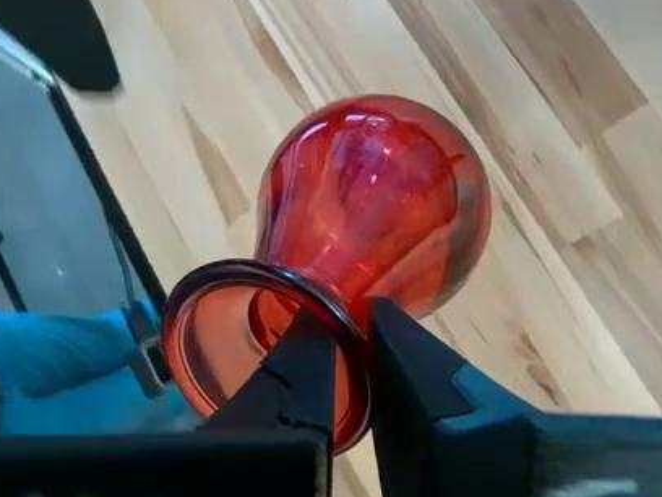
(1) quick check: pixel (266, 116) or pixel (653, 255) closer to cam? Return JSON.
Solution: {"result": "pixel (653, 255)"}
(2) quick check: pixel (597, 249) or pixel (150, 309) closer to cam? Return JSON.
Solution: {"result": "pixel (597, 249)"}
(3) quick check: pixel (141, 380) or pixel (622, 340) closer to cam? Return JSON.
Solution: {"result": "pixel (622, 340)"}
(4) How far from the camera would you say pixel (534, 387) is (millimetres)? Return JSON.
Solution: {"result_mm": 364}
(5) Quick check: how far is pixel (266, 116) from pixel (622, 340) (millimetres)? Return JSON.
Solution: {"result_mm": 298}
